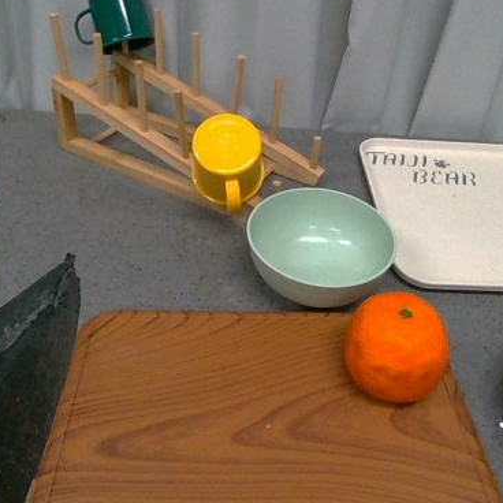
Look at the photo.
Is the orange at (x=397, y=346) left or right of the robot hand? Answer: right
What distance along the pointing axis separates the jaws from the orange at (x=397, y=346)? Answer: 0.189 metres
Vertically, in the gripper's view, how far is the orange at (x=397, y=346) from the jaws' center line? Answer: down 0.217 metres
